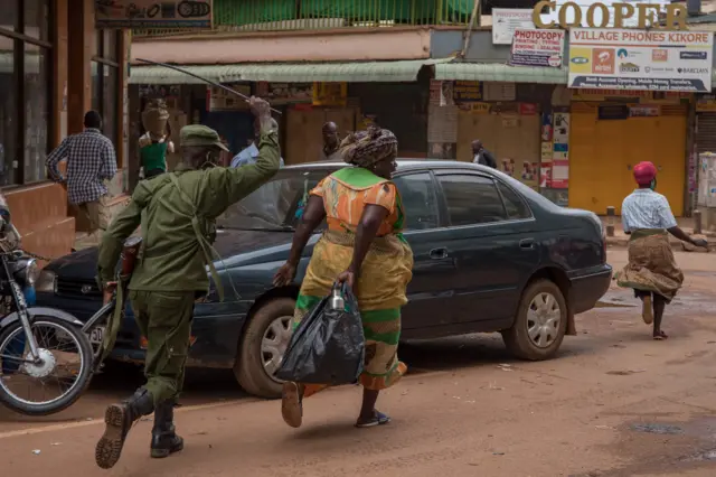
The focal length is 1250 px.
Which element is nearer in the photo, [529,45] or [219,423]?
[219,423]

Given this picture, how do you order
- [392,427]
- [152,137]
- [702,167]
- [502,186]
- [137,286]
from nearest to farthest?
[137,286]
[392,427]
[502,186]
[152,137]
[702,167]

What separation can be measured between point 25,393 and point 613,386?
4.00m

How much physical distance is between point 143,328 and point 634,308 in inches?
324

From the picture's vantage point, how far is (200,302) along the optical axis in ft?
25.1

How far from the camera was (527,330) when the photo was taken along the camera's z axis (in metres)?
9.64

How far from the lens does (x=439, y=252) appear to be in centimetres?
889

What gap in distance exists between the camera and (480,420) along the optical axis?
7.53 metres

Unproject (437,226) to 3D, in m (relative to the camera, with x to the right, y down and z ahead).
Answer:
(0.58, -0.09, 9.03)

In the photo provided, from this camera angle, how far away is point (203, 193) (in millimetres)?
6219

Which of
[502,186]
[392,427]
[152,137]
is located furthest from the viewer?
[152,137]

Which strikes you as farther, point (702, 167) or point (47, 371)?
point (702, 167)

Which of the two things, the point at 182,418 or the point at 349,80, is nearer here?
the point at 182,418

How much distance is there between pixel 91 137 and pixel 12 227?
6115 millimetres

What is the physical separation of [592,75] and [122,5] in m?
12.1

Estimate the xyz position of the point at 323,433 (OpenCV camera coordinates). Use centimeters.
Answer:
(-19, 111, 707)

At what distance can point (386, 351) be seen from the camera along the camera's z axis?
689cm

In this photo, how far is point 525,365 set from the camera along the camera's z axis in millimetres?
9602

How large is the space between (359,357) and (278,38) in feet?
69.8

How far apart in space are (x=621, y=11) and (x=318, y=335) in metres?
20.9

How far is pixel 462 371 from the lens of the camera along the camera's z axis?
9.34 metres

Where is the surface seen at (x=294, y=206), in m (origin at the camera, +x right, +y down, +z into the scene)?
(-0.45, -0.23, 8.80)

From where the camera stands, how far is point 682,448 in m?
6.86
